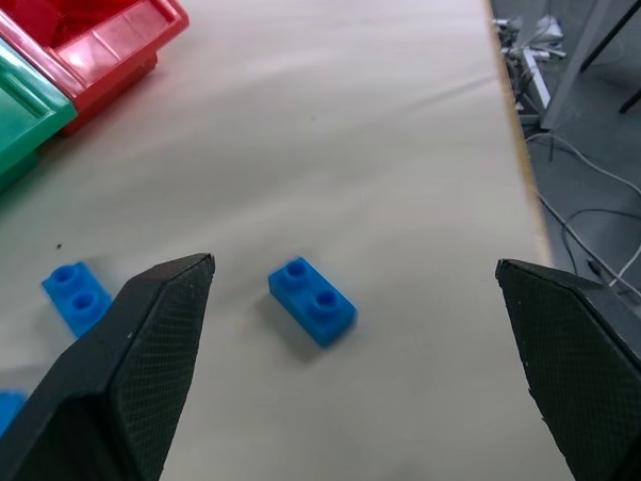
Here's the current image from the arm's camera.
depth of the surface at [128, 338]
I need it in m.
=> That's 0.062 meters.
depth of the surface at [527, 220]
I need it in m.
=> That's 0.189 meters.
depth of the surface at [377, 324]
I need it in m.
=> That's 0.155 meters.
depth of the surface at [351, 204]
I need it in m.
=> That's 0.197 meters.
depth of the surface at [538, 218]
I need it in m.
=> That's 0.190 meters.
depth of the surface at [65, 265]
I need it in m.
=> That's 0.180 meters.
